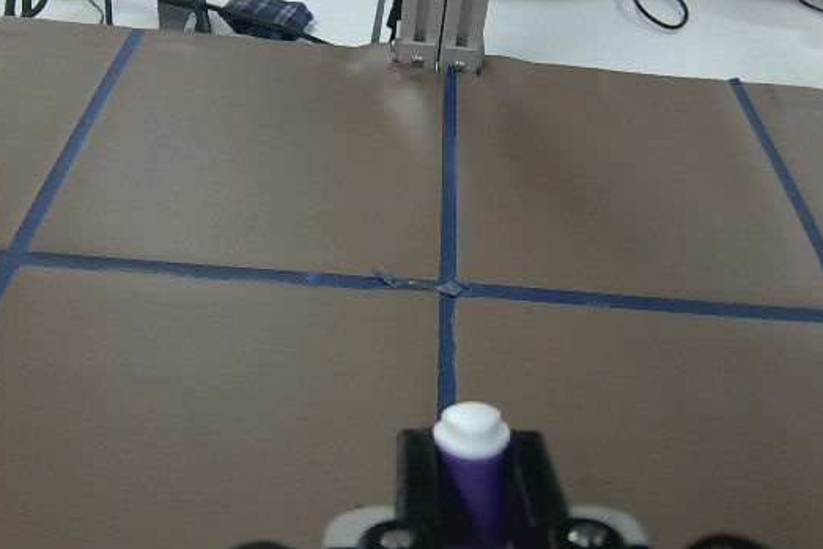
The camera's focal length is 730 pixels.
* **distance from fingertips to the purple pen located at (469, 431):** 0.03 m
